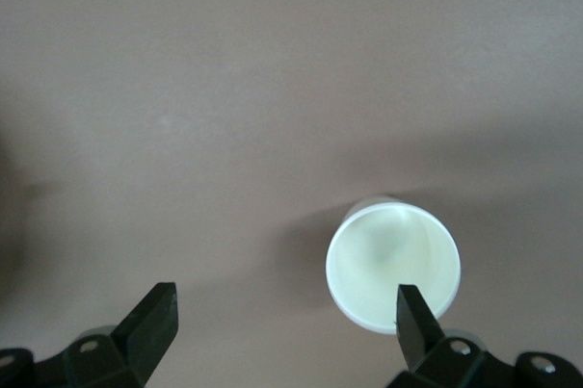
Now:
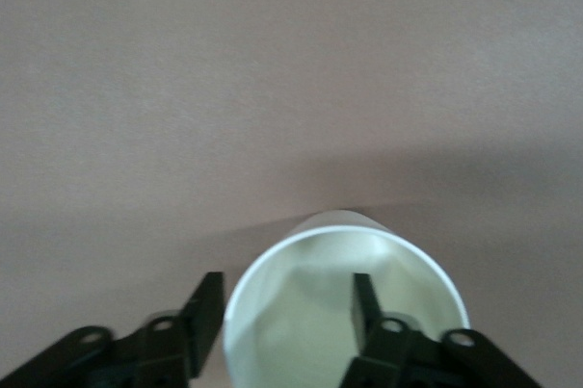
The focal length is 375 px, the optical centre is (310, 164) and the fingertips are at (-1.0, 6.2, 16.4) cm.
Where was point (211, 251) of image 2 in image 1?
[288, 238]
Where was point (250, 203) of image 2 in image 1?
[311, 197]
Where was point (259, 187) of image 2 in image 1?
[317, 183]
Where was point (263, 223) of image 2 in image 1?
[322, 211]
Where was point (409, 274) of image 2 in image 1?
[424, 237]
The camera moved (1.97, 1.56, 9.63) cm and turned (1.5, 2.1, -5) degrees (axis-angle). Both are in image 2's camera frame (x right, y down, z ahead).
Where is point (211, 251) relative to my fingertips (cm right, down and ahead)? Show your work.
Match in image 1: (288, 238)
Lens distortion: small
Without the rotation = (288, 238) rotated by (-1.5, -2.1, 5) degrees = (267, 246)
Disparity in x = 267 - 211 = 56 px
Pixels from centre = 267 - 310 = -43 px
Depth = (focal length * move right - pixels from centre * move ahead) / disparity = (375 * 1.97 - (-43) * 9.63) / 56 = (738.75 - (-414.09)) / 56 = 1152.84 / 56 = 20.6 cm
Right of the camera = (x - centre x) * depth / focal length = (211 - 310) * 20.6 / 375 = -5.4 cm
Down from the camera = (y - centre y) * depth / focal length = (251 - 164) * 20.6 / 375 = 4.8 cm
From the fingertips = (right, down, depth) - fingertips = (-5.4, 4.8, 20.6) - (-1.0, 6.2, 16.4) = (-4.4, -1.4, 4.2) cm
Between the fingers? no
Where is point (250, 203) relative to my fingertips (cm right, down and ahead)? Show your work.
Match in image 1: (311, 197)
Lens distortion: small
Without the rotation = (311, 197) rotated by (-1.5, -2.1, 5) degrees = (294, 206)
Disparity in x = 294 - 250 = 44 px
Pixels from centre = 294 - 310 = -16 px
Depth = (focal length * move right - pixels from centre * move ahead) / disparity = (375 * 1.97 - (-16) * 9.63) / 44 = (738.75 - (-154.08)) / 44 = 892.83 / 44 = 20.3 cm
Right of the camera = (x - centre x) * depth / focal length = (250 - 310) * 20.3 / 375 = -3.2 cm
Down from the camera = (y - centre y) * depth / focal length = (203 - 164) * 20.3 / 375 = 2.1 cm
From the fingertips = (right, down, depth) - fingertips = (-3.2, 2.1, 20.3) - (-1.0, 6.2, 16.4) = (-2.2, -4.1, 3.9) cm
Between the fingers? no
